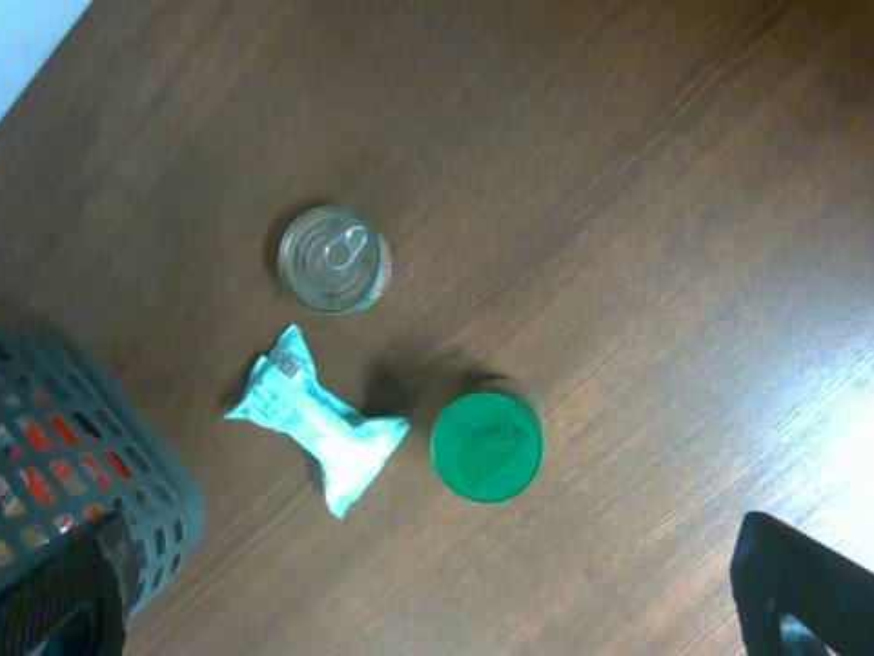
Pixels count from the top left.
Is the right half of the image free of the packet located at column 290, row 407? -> yes
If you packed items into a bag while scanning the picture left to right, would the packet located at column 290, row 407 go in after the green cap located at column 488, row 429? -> no
